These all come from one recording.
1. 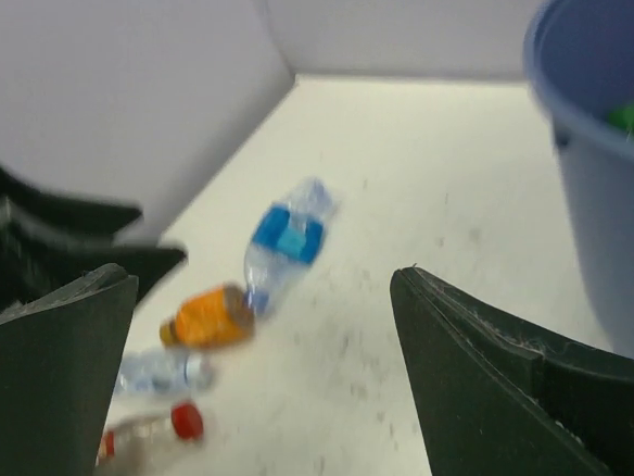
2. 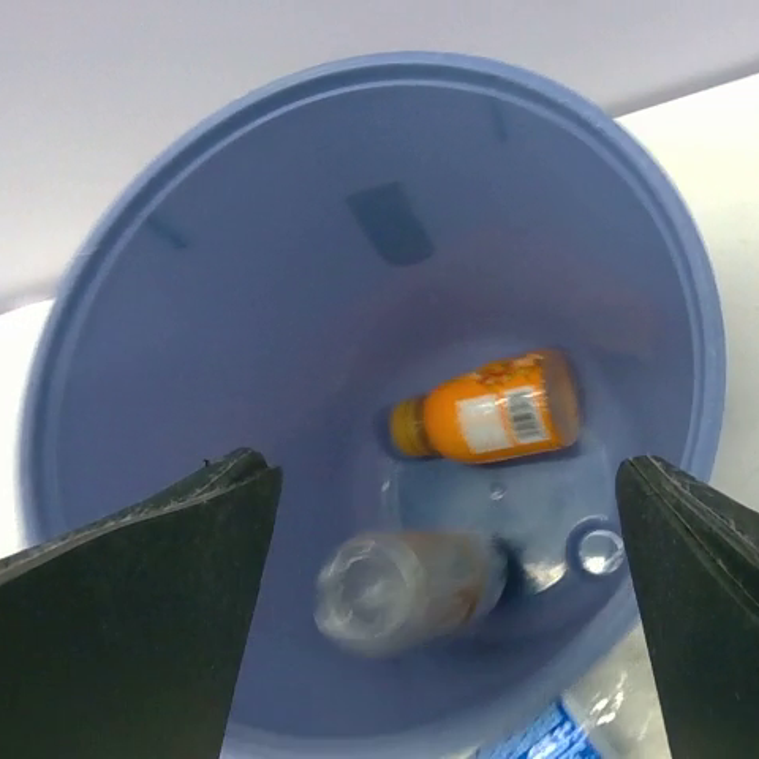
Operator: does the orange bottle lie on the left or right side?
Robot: right
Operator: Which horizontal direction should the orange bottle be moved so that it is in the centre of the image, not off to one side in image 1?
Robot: right
